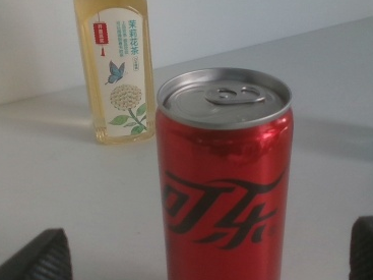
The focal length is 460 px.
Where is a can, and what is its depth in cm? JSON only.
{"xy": [225, 195], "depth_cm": 17.4}
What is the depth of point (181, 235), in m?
0.193
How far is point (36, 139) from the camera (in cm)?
46.3
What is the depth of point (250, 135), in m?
0.165
